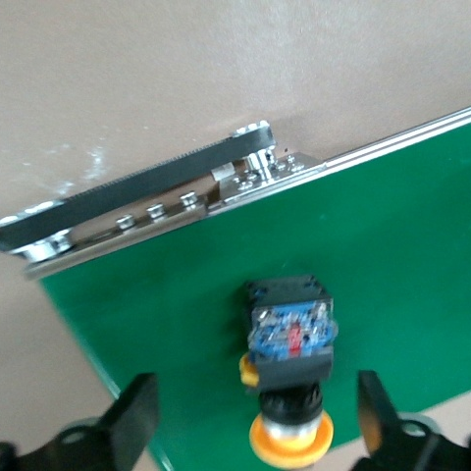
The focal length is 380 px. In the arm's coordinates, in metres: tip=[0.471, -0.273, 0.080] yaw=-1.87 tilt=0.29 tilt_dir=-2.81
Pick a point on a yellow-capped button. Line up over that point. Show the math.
Yellow-capped button: at (289, 338)
Spot straight below the gripper: (258, 383)
Offset right in the image ≈ 0.014 m
Offset up in the image ≈ 0.024 m
Image right, in the arm's axes = (cos(yaw), sin(yaw)) = (cos(-1.87), sin(-1.87)) = (-0.295, -0.956)
Image up, in the arm's axes = (-sin(yaw), cos(yaw)) = (0.956, -0.295)
Move = offset right × image right + offset up × image up = 0.014 × (-0.295, -0.956) + 0.024 × (0.956, -0.295) = (0.019, -0.020) m
New position = tip + move = (0.471, -0.273) + (0.019, -0.020) = (0.490, -0.293) m
Length of the move = √(0.019² + (-0.020)²) = 0.028 m
Lined up before moving (within 0.02 m)? 0.028 ≥ 0.02, so no
